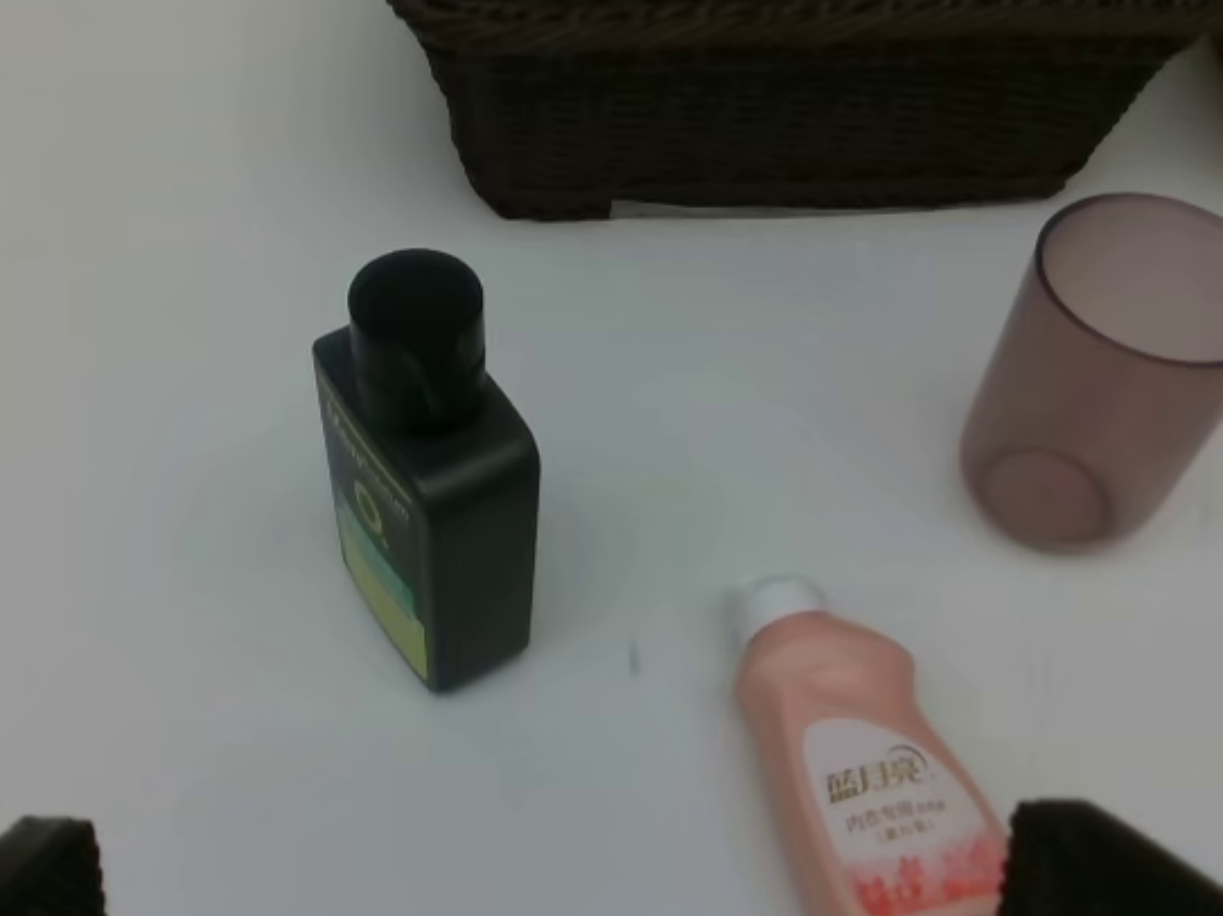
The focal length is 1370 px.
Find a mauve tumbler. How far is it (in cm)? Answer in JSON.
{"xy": [1097, 366], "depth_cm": 37.9}
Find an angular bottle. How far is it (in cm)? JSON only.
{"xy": [429, 499], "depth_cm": 34.0}
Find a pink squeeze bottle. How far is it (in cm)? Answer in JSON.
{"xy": [860, 797], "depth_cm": 37.0}
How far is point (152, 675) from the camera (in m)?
0.427
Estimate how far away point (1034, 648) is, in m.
0.437
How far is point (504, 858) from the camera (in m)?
0.394
